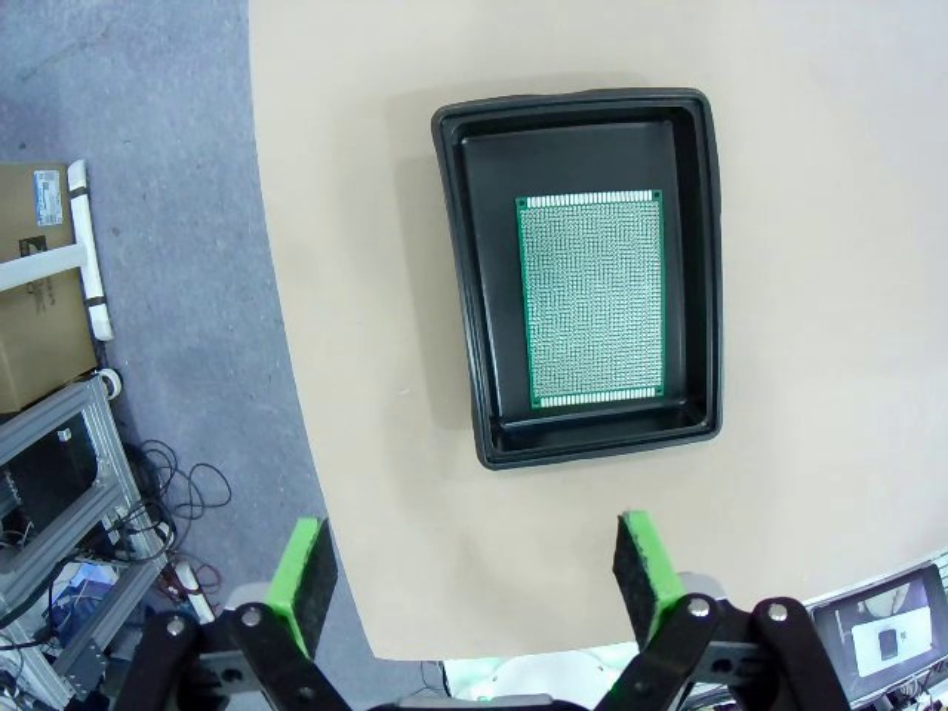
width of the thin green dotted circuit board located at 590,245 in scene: 8 centimeters.
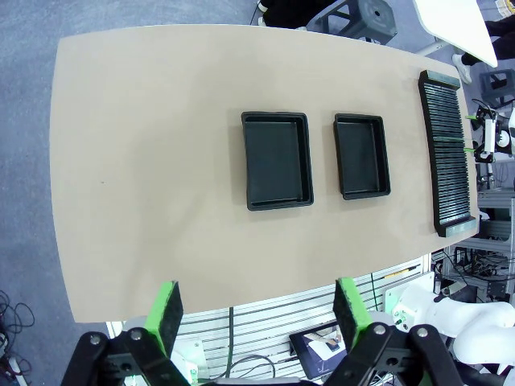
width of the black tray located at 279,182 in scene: 13 centimeters.
